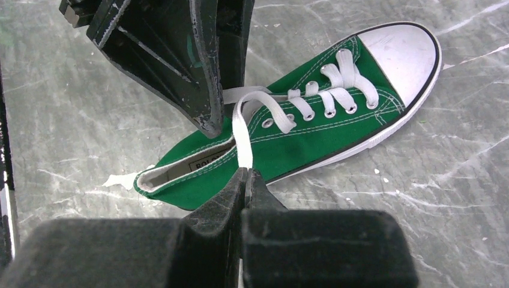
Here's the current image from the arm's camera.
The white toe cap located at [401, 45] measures 4.8 cm across.
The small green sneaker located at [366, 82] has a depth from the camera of 19.8 cm.
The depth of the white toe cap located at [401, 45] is 20.2 cm.
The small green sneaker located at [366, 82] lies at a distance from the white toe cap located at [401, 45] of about 4.2 cm.
